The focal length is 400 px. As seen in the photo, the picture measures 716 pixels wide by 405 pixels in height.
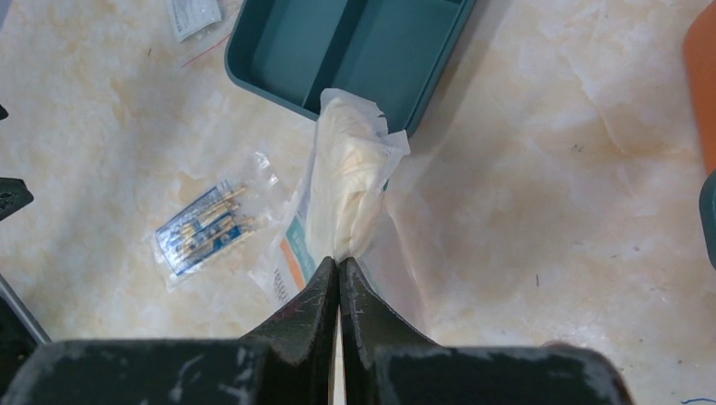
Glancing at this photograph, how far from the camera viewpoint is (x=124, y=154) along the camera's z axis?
369 mm

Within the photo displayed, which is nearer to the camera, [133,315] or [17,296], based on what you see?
[133,315]

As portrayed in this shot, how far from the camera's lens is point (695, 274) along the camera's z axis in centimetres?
21.9

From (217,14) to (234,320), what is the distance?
253 mm

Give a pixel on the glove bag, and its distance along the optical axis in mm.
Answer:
[351, 190], 135 mm

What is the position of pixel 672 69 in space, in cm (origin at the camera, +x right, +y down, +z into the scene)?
(17.4, -7.4, 22.3)

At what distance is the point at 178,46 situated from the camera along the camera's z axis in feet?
1.134

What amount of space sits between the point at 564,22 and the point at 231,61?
0.738 feet

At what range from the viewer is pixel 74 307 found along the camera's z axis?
0.397 meters

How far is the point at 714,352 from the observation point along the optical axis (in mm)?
216

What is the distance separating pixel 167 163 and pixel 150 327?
0.498 ft

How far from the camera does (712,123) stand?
198 millimetres

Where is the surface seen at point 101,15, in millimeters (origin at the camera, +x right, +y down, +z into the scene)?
(-246, -180, 378)

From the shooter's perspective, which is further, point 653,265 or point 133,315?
point 133,315

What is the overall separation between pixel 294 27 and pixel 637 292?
0.289m

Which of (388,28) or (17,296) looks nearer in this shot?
(388,28)

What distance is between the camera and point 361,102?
6.64 inches

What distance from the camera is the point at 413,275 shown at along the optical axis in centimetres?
27.4
